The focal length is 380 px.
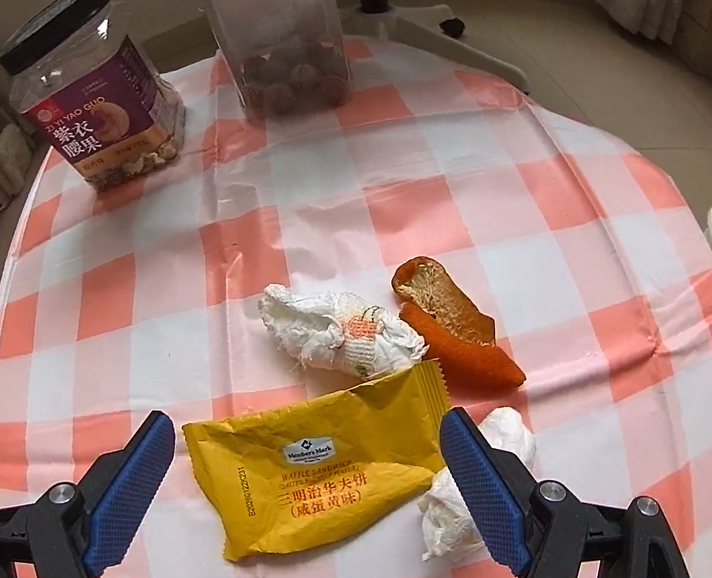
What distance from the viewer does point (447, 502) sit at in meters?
0.129

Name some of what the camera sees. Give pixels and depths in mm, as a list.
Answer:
- orange peel (456, 321): 183 mm
- yellow wrapper (325, 471): 161 mm
- checked tablecloth (468, 169): 242 mm

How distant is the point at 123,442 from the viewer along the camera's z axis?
181 mm

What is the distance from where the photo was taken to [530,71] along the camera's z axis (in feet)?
2.314

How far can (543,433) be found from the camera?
16.9 cm

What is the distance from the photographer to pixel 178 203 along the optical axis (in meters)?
0.251

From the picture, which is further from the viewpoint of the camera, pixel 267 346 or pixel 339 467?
pixel 267 346

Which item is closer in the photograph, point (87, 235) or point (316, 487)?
point (316, 487)

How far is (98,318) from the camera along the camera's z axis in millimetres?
219

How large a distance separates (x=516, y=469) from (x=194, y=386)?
0.174m

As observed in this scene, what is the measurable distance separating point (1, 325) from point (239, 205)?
258 mm

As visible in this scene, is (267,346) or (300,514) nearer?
(300,514)

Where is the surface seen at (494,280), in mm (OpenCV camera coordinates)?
(80, -6, 207)

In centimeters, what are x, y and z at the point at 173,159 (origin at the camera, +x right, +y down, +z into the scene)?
(-14.9, -11.2, 27.6)

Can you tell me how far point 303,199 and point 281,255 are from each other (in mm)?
43

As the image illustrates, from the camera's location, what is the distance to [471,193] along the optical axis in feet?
0.765

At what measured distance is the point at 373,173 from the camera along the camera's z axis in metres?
0.245

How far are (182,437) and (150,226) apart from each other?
15.7cm
